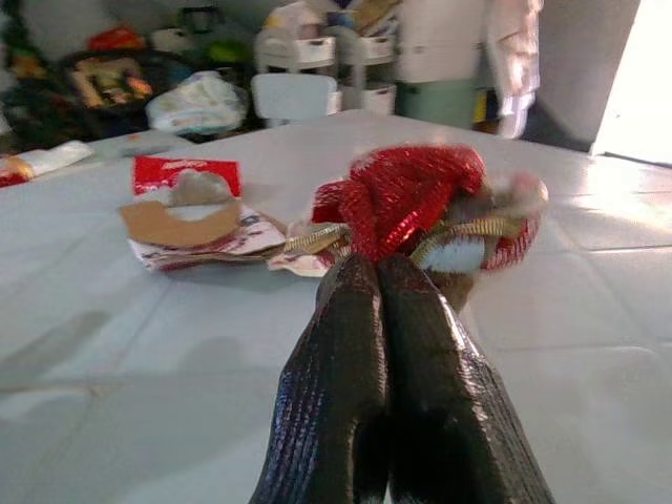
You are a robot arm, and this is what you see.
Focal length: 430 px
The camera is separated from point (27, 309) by 0.301 m.
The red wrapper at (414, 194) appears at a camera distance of 0.112 m.
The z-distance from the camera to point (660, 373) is 0.242 m.
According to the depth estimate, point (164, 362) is 0.253 m from the camera.
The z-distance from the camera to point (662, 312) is 0.292 m.
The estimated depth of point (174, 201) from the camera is 0.442 m.
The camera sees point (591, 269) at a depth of 0.341 m.
